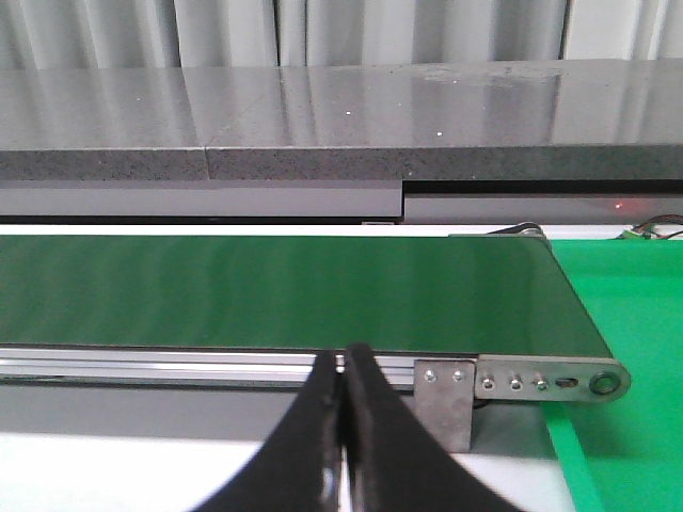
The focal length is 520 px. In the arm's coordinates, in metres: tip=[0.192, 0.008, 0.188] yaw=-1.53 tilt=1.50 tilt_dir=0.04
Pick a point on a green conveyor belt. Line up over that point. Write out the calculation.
Green conveyor belt: at (278, 287)
Spot straight below the gripper: below the picture
Gap right in the picture ~ -0.049 m
Gap up in the picture ~ 0.224 m
Picture right, in the arm's axes = (cos(yaw), sin(yaw)) = (cos(-1.53), sin(-1.53)) = (0.041, -0.999)
Picture up, in the arm's axes = (-sin(yaw), cos(yaw)) = (0.999, 0.041)
Move = gap right * picture right + gap up * picture up = -0.049 * (0.041, -0.999) + 0.224 * (0.999, 0.041) = (0.222, 0.058) m
Goal = tip + move = (0.192, 0.008) + (0.222, 0.058) = (0.414, 0.066) m
Distance to move = sqrt(0.222**2 + 0.058**2) = 0.229 m
Lined up already (within 0.02 m)? 0.229 >= 0.02, so no
